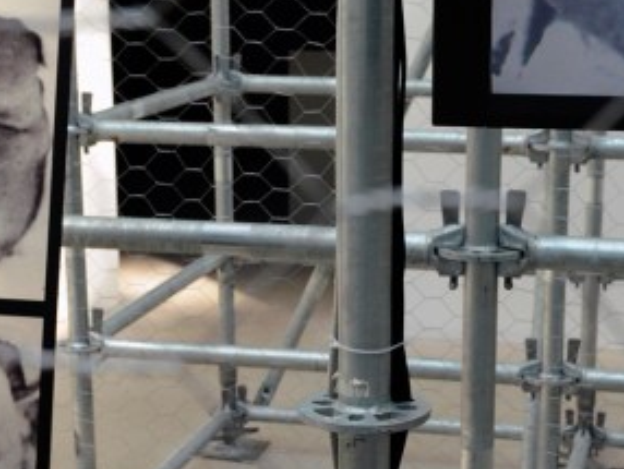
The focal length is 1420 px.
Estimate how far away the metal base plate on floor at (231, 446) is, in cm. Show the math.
Opposite edges: (205, 446), (265, 451)
Physical size ≈ 12.7 cm
Apparent size = √((265 − 205)² + (451 − 446)²) = 60 px
Depth = focal length × physical size / apparent size = 1420 × 12.7 / 60 = 300.6 cm
